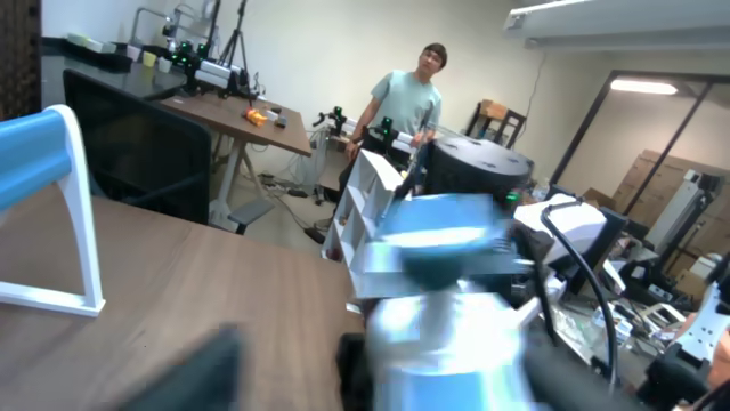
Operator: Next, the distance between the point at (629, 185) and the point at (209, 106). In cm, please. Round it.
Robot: 354 cm
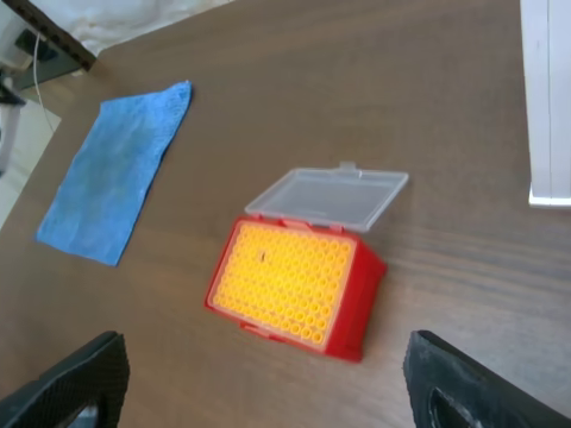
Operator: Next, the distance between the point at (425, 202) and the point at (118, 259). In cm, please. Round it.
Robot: 40 cm
